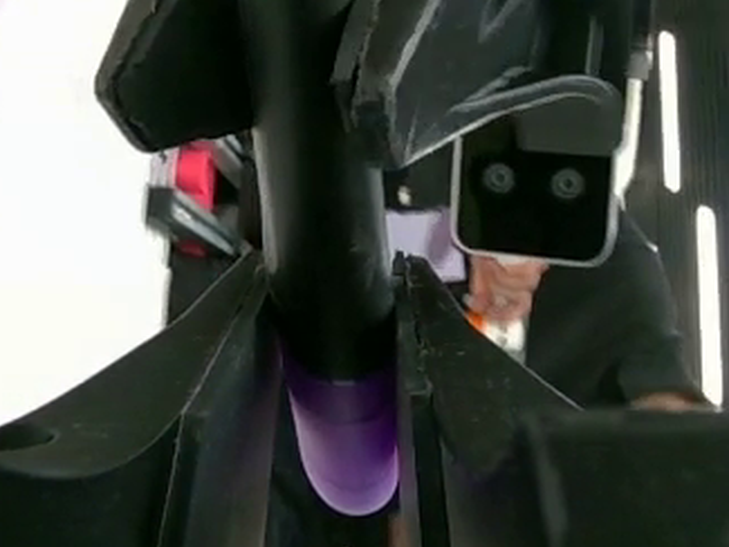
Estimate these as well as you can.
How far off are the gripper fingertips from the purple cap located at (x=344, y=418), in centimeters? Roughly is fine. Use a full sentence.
The purple cap located at (x=344, y=418) is located 3 centimeters from the end effector's fingertips.
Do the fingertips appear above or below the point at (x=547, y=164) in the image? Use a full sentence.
The fingertips appear below the point at (x=547, y=164) in the image.
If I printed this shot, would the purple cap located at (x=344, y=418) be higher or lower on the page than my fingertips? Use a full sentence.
The purple cap located at (x=344, y=418) is lower in the shot.
